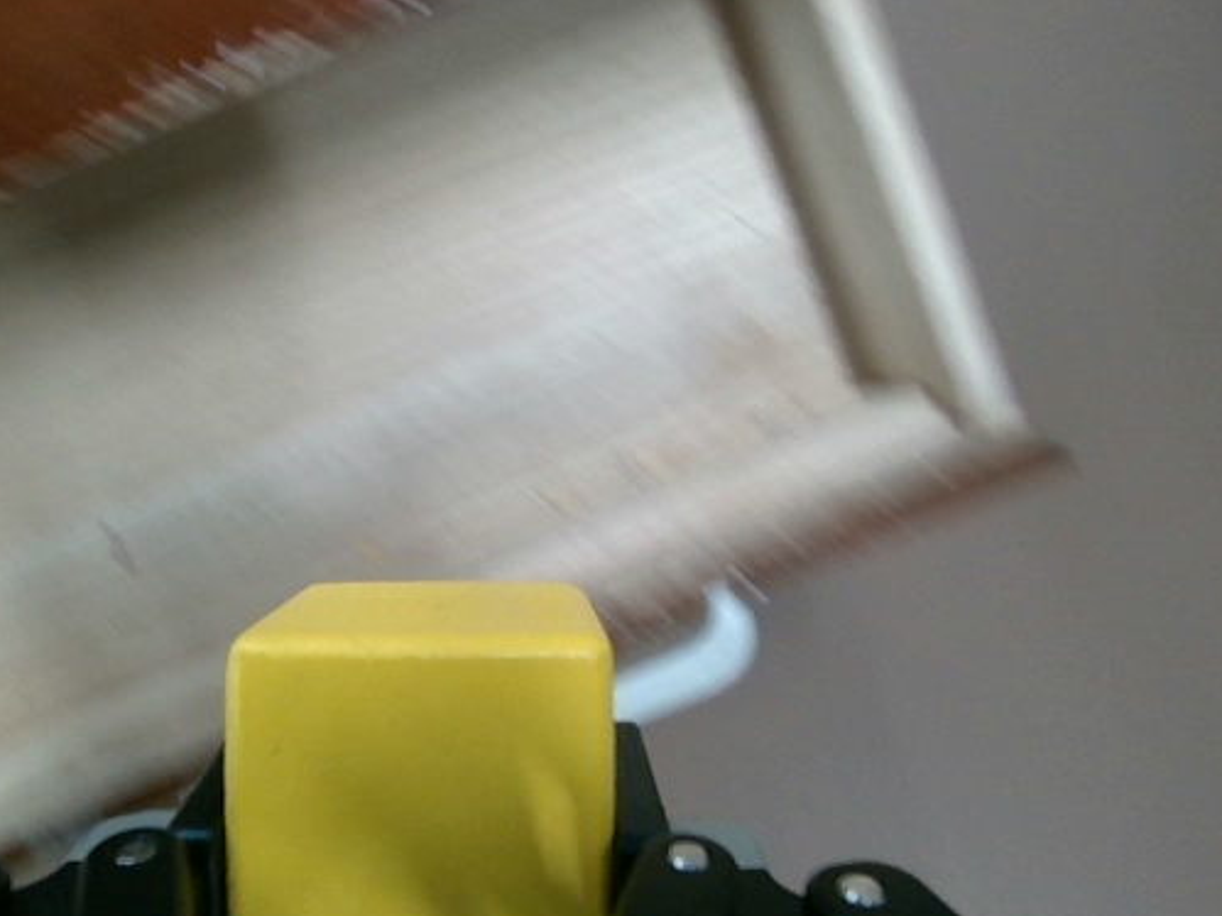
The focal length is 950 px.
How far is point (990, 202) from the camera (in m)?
0.407
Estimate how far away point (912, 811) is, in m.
0.415
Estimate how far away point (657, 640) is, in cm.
28.0
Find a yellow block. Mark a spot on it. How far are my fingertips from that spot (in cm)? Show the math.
Where the fingertips would meet: pixel (443, 772), depth ~ 16.4 cm
Yellow block: pixel (419, 728), depth ~ 11.7 cm
Forward = object depth - fingertip depth = 11.7 - 16.4 = -4.7 cm
Right of the fingertips ~ 0.0 cm
Down from the fingertips ~ -2.3 cm
Distance = sqrt(forward**2 + right**2 + down**2) = sqrt((-4.7)**2 + 0.0**2 + (-2.3)**2) = 5.2 cm
